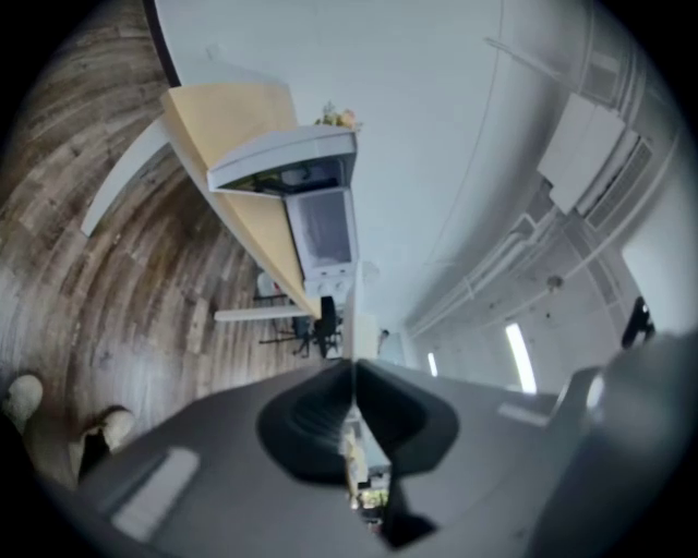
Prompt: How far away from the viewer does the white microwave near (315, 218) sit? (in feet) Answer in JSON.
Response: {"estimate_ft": 1.9}

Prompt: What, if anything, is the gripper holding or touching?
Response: The gripper does not appear to be holding or touching any object.

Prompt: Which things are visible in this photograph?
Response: Visible are a table with white legs, a white appliance with an open door, a small flower arrangement, a wood-patterned floor, a pale wall, ceiling lights, and a person's shoes.

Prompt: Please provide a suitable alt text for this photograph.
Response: A fisheye view from a gripper camera shows a white appliance with its door open on a light wood-coloured table in a room.

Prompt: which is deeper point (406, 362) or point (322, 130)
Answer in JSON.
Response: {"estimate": "point (406, 362)"}

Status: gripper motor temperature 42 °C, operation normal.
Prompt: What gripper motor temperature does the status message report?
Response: 42 °C

